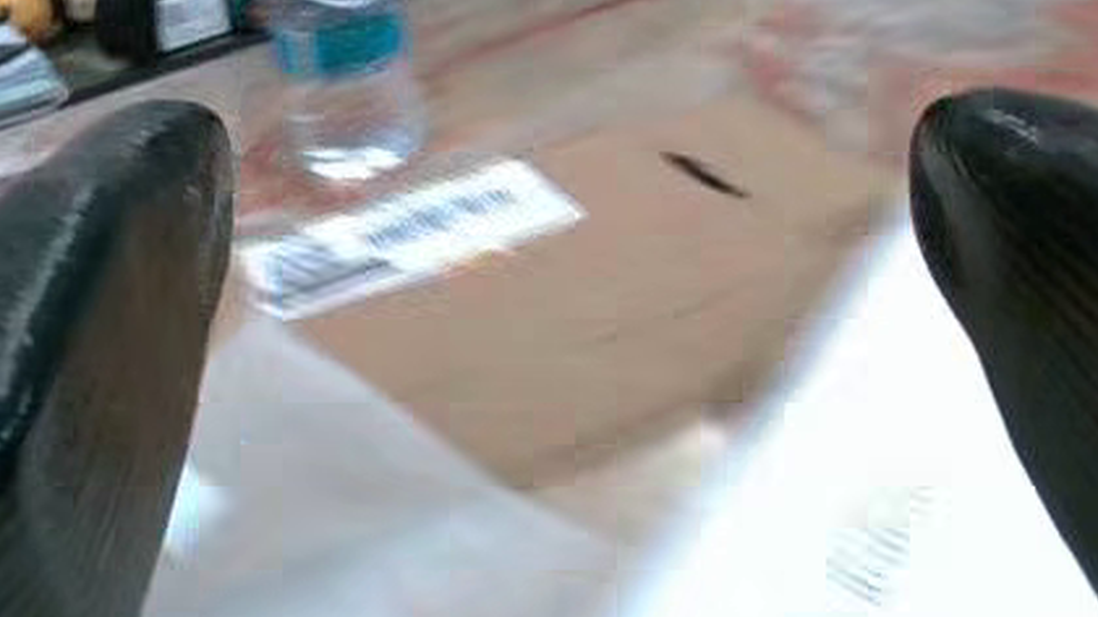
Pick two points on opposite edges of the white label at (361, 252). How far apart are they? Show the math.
Real size: about 9.9 cm
Endpoints: (255, 286), (557, 191)
Size in the image = sqrt((557 - 255)^2 + (286 - 191)^2) = 317 px
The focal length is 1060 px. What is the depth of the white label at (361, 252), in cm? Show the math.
Depth = focal length * real size / size in the image = 1060 * 9.9 / 317 = 33.1 cm
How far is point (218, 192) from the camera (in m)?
0.098
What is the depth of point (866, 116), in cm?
37.7
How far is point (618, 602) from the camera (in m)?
0.194
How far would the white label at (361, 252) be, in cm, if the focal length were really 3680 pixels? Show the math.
Depth = focal length * real size / size in the image = 3680 * 9.9 / 317 = 114.9 cm
